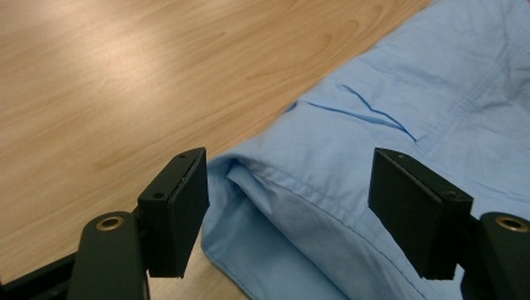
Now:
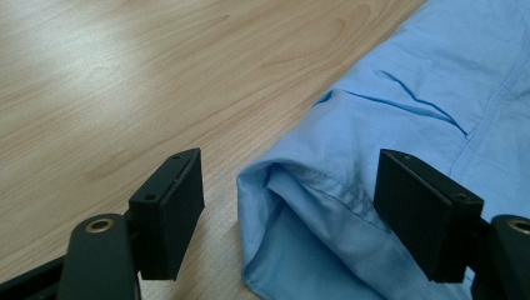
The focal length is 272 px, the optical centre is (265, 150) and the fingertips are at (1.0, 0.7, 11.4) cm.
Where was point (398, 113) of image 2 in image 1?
[350, 120]
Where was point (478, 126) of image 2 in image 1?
[429, 134]
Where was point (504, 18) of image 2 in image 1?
[483, 34]
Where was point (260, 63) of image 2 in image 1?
[246, 75]
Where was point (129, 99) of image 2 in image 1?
[133, 105]
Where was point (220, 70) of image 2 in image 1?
[210, 82]
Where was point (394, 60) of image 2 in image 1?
[357, 75]
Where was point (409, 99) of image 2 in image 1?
[365, 109]
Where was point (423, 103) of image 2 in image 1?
[376, 112]
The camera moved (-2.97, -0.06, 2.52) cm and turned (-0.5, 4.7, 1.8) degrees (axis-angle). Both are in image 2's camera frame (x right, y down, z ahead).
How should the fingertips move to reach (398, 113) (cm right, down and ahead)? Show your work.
Match in image 1: (350, 120)
Lens distortion: small
Without the rotation = (350, 120) rotated by (0.5, -4.7, -1.8) degrees = (325, 116)
Shift in x = 325 − 398 = -73 px
Pixels from centre = 325 − 265 = 60 px
Depth = (focal length × move right − pixels from centre × move ahead) ÷ shift = (272 × (-2.97) − 60 × 2.52) ÷ (-73) = (-807.84 − 151.2) ÷ (-73) = -959.04 ÷ (-73) = 13.1 cm
Right of the camera = (x − centre x) × depth ÷ focal length = (398 − 265) × 13.1 ÷ 272 = 6.4 cm
Down from the camera = (y − centre y) × depth ÷ focal length = (113 − 150) × 13.1 ÷ 272 = -1.8 cm
Offset = (right, down, depth) − fingertips = (6.4, -1.8, 13.1) − (1.0, 0.7, 11.4) = (5.4, -2.5, 1.7) cm
Between the fingers? no
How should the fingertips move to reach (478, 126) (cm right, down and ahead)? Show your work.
Match in image 1: (429, 134)
Lens distortion: small
Without the rotation = (429, 134) rotated by (0.5, -4.7, -1.8) degrees = (399, 128)
Shift in x = 399 − 478 = -79 px
Pixels from centre = 399 − 265 = 134 px
Depth = (focal length × move right − pixels from centre × move ahead) ÷ shift = (272 × (-2.97) − 134 × 2.52) ÷ (-79) = (-807.84 − 337.68) ÷ (-79) = -1145.52 ÷ (-79) = 14.5 cm
Right of the camera = (x − centre x) × depth ÷ focal length = (478 − 265) × 14.5 ÷ 272 = 11.4 cm
Down from the camera = (y − centre y) × depth ÷ focal length = (126 − 150) × 14.5 ÷ 272 = -1.3 cm
Offset = (right, down, depth) − fingertips = (11.4, -1.3, 14.5) − (1.0, 0.7, 11.4) = (10.4, -2.0, 3.1) cm
Between the fingers? no
